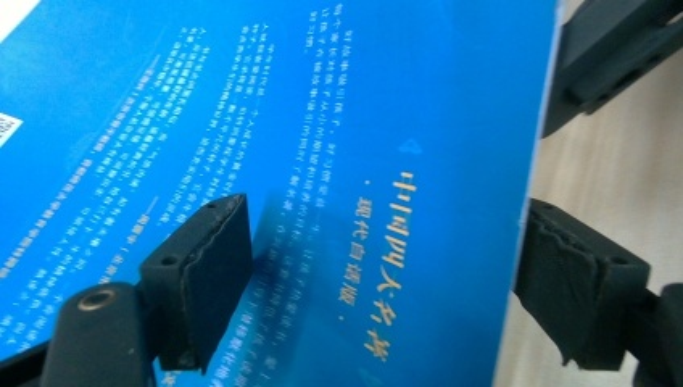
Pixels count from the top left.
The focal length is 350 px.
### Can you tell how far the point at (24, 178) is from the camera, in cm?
Close to 17.1 cm.

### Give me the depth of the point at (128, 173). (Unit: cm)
Estimated at 16.1 cm.

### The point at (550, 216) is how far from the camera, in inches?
Estimated at 3.1 in.

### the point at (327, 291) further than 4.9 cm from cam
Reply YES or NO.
YES

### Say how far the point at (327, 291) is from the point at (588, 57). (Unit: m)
They're about 0.100 m apart.

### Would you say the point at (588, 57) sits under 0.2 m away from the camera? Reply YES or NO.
YES

